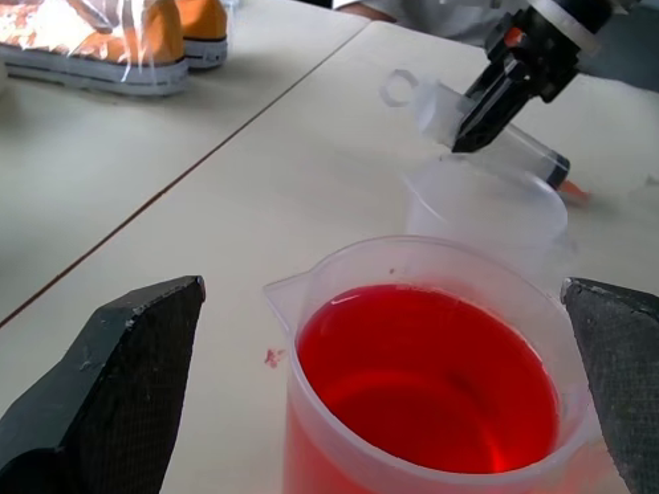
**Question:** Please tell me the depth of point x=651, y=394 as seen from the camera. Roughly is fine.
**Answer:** Around 3 in

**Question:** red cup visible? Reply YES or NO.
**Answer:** YES

